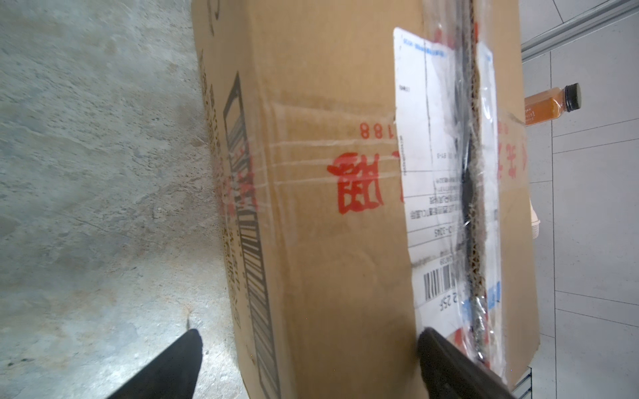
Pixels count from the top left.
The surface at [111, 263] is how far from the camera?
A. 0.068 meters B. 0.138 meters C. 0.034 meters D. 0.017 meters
B.
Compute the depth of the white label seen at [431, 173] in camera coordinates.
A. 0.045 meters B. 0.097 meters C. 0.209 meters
B.
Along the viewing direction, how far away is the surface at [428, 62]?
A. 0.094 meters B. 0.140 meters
A.
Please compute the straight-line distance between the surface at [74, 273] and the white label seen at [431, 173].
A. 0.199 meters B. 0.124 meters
A.
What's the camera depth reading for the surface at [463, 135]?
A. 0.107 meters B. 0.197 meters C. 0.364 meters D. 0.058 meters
A.
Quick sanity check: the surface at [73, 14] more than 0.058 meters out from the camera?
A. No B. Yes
B.
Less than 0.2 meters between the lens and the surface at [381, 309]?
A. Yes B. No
A.
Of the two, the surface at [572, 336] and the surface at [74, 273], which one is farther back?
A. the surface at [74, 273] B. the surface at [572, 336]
B.
